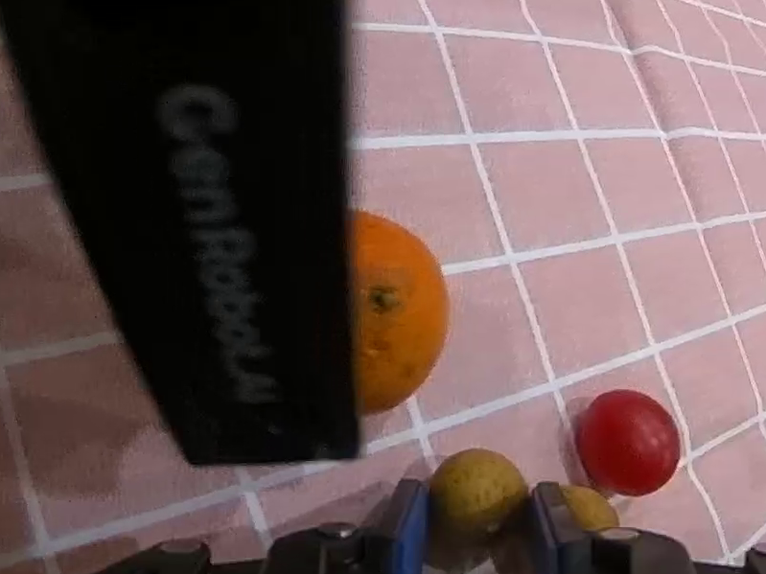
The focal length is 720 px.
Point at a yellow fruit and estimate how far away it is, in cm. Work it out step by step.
Position in the image: (476, 486)
Edges: (438, 528), (506, 459)
Size in the image = sqrt((506 - 438)**2 + (528 - 459)**2) = 97 px
True size ~ 2.0 cm
Distance = focal length * true size / size in the image = 720 * 2.0 / 97 = 14.8 cm
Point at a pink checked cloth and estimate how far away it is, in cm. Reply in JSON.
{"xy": [620, 105], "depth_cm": 26.9}
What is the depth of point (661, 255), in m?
0.256
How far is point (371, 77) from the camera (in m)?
0.202
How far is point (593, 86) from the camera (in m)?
0.263
